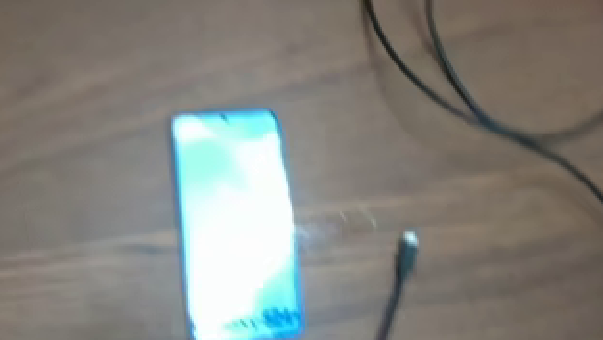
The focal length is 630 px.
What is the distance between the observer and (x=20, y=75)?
1.387 feet

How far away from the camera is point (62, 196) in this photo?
407mm

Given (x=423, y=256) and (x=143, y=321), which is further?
(x=423, y=256)

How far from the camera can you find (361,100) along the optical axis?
1.553 feet

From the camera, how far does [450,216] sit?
1.524ft

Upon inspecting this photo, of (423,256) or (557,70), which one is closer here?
(423,256)

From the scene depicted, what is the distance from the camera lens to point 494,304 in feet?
1.489

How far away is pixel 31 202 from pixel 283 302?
0.180 m

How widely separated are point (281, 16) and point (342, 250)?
18.0 cm

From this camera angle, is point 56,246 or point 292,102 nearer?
point 56,246

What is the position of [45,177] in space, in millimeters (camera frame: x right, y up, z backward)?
(-171, -5, -408)

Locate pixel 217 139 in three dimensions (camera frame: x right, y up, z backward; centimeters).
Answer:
(-5.8, 2.0, -43.5)

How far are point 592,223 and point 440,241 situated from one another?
4.96 inches

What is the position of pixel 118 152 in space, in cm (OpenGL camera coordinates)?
(-12.6, 1.1, -42.4)

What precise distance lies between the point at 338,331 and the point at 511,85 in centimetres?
23.7

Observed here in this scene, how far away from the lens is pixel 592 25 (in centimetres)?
53.6

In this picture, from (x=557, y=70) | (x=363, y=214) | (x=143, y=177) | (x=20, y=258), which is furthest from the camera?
(x=557, y=70)

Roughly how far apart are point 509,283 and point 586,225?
0.081 m

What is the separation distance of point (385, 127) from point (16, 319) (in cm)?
28.8

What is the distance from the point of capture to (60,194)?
40.8 cm

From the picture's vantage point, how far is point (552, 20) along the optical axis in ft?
1.735

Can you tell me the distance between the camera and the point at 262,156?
0.438 metres

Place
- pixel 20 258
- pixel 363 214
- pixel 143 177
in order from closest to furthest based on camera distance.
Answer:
pixel 20 258
pixel 143 177
pixel 363 214
